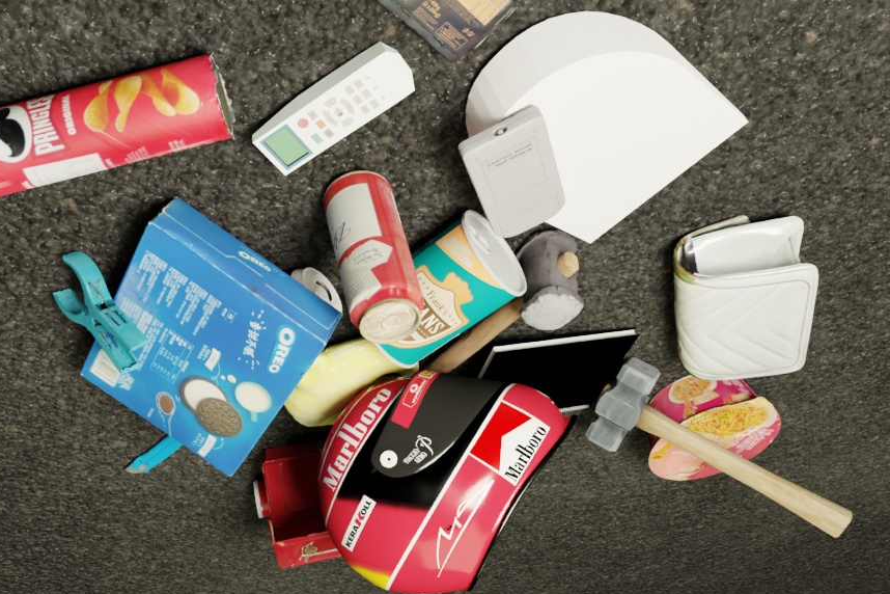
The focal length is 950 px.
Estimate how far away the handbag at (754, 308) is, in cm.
108.2
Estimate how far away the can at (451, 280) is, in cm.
97.6
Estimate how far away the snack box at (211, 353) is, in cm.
94.7
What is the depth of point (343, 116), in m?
0.807
